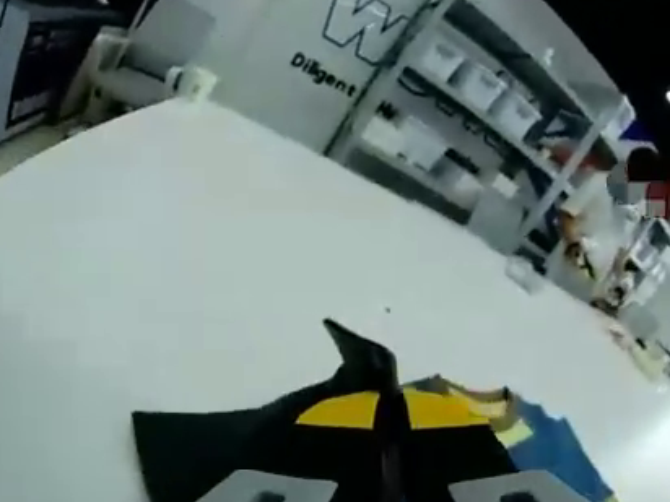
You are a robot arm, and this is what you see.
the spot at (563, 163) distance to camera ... 220.2 centimetres
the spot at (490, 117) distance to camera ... 191.9 centimetres
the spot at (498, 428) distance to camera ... 32.0 centimetres
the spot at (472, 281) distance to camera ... 71.8 centimetres
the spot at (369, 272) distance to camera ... 50.7 centimetres
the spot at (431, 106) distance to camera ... 247.8 centimetres
